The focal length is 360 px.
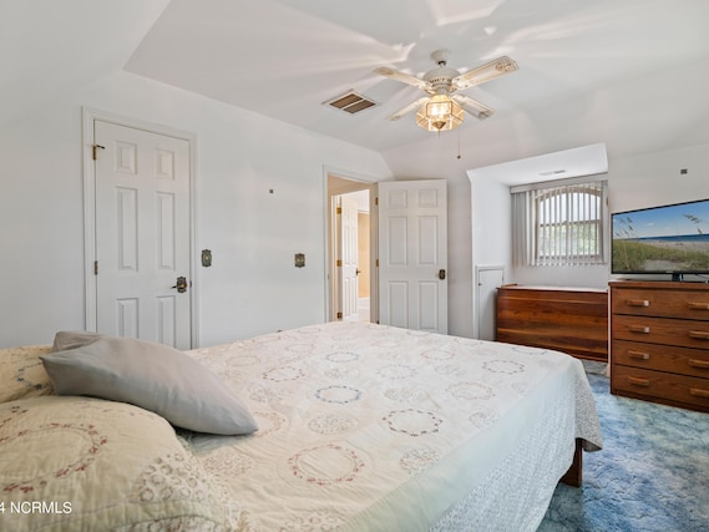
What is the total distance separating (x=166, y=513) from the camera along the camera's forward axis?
1.66 feet

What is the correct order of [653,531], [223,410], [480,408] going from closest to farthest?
[223,410], [480,408], [653,531]

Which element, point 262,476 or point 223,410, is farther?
point 223,410

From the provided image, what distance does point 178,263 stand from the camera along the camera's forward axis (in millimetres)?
2807

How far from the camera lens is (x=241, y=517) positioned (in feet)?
2.14

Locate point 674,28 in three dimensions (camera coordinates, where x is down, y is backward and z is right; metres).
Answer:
(-1.35, -2.02, 1.81)

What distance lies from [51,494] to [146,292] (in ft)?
8.01

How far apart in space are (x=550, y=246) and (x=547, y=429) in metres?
3.92

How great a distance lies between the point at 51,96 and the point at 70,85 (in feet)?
0.41

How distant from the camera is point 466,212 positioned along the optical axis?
4.14m

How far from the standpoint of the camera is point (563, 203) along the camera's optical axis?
4.55 m

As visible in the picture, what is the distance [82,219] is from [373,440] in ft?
8.02

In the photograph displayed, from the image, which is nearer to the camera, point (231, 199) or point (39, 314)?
point (39, 314)

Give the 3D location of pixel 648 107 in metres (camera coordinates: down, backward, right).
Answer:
(-1.21, -2.74, 2.26)

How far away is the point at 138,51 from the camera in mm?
2290

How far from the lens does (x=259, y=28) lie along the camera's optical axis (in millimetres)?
2033

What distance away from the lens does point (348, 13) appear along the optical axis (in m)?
1.90

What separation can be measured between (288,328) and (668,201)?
3.56 m

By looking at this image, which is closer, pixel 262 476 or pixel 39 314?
pixel 262 476

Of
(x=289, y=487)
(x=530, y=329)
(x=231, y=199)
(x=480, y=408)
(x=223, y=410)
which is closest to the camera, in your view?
(x=289, y=487)

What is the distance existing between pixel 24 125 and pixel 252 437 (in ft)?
8.06

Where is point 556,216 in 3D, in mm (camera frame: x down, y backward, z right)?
(-639, -4599, 2595)

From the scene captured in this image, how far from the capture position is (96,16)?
158cm
